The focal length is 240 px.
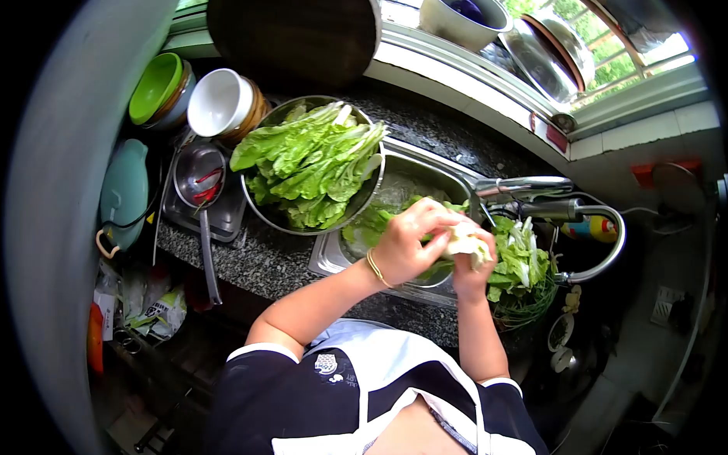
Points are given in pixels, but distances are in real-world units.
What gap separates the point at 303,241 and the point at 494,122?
539mm

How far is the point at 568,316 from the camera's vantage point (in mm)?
598

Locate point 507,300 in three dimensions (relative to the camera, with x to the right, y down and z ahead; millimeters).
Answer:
(382, 192, 533)

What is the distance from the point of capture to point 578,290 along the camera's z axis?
1.966 ft

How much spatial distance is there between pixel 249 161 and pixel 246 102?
0.404 feet

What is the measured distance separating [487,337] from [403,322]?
272 millimetres

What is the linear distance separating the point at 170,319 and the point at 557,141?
1504 millimetres

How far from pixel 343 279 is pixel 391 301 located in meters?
0.30

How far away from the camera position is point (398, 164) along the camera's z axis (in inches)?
27.11

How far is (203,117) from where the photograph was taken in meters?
0.40

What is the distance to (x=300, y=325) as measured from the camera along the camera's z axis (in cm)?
30.7

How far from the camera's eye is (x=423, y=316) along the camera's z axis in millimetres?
572

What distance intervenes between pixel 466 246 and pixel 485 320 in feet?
0.51

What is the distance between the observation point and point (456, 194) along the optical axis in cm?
68.5

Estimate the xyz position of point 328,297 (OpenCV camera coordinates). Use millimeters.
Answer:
(-47, 92, 304)

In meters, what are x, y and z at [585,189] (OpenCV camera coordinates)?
(0.684, -0.127, 0.493)

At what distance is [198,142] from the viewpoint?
18.38 inches

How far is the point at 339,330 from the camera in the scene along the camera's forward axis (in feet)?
1.55
